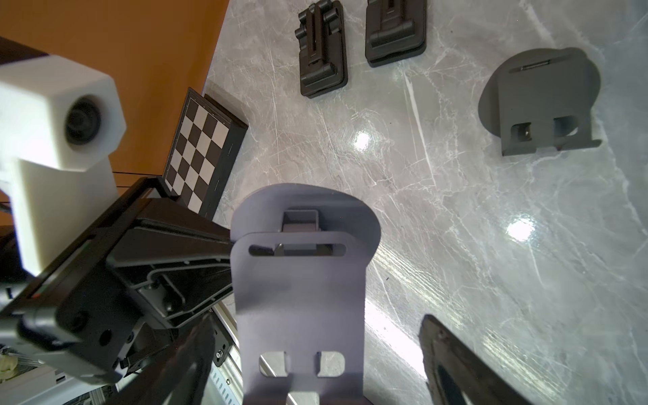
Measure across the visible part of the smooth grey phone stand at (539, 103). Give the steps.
Actual size ≈ 9.0 cm
Opposite edges: (534, 49), (544, 147)
Apparent size = √((544 − 534)² + (147 − 49)²) = 99 px
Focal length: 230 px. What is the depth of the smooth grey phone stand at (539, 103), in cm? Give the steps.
Distance from the camera = focal length × actual size / apparent size = 230 × 9.0 / 99 = 20.9 cm
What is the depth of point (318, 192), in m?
0.105
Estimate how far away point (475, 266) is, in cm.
24.5
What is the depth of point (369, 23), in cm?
28.6
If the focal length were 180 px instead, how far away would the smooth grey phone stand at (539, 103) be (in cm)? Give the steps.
Distance from the camera = focal length × actual size / apparent size = 180 × 9.0 / 99 = 16.4 cm
